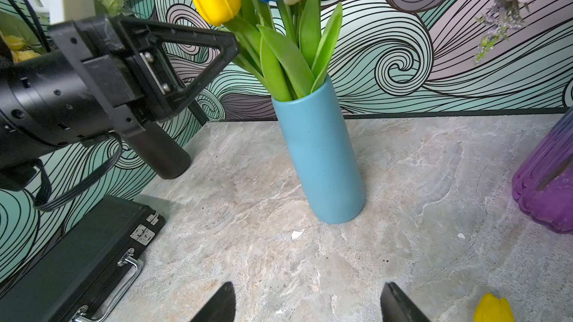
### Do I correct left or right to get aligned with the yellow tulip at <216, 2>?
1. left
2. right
1

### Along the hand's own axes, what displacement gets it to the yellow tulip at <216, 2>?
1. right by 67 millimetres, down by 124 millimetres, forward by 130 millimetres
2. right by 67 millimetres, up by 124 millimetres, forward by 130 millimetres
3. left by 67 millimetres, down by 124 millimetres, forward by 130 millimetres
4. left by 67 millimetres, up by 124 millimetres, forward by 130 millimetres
4

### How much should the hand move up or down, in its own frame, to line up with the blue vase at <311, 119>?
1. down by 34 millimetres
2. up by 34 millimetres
2

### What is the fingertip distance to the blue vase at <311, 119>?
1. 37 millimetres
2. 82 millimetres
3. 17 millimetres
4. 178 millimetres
4

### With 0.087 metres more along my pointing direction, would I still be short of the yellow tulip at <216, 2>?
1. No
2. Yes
2

